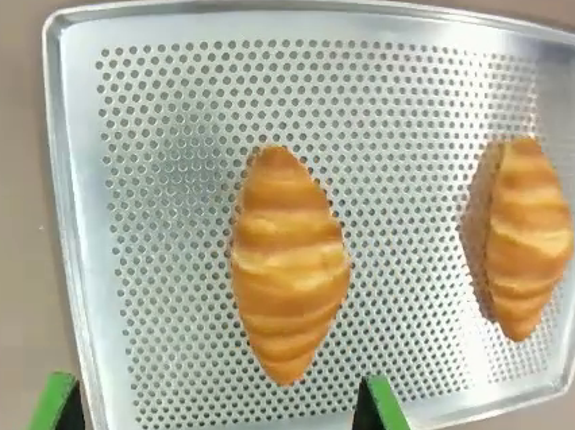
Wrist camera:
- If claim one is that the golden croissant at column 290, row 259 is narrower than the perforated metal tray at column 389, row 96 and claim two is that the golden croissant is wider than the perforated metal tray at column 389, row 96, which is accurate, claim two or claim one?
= claim one
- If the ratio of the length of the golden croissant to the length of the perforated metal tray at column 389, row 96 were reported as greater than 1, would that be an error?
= yes
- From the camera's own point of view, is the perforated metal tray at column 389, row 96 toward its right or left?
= right
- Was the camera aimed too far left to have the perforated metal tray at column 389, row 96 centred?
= yes
